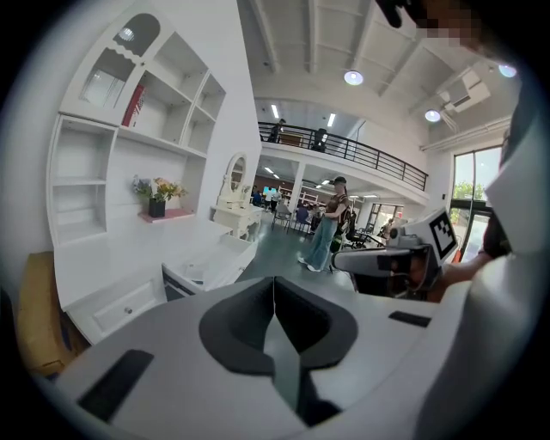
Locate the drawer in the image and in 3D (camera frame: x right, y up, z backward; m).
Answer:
(215, 263), at (-0.345, -0.272, -0.699)

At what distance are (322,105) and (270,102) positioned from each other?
78.98 inches

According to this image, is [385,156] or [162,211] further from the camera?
[385,156]

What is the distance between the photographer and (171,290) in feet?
1.454

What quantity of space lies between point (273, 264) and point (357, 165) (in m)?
4.177

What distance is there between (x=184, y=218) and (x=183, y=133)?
2.039 feet

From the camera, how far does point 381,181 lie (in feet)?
12.316

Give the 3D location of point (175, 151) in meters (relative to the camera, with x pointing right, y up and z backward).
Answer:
(-0.781, 0.522, -0.819)

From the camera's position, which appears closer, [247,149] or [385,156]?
[247,149]

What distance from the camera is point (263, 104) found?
4.198 m

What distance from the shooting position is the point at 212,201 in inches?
62.56

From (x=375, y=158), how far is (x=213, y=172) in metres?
5.264

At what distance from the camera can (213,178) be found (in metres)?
1.473

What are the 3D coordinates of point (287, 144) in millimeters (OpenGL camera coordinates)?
(456, 2489, -4097)

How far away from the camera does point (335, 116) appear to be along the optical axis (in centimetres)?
413.8

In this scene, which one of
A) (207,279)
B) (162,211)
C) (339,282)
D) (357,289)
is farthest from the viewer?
(339,282)

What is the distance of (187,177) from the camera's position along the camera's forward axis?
100.8 centimetres

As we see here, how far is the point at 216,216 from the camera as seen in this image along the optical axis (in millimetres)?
1600
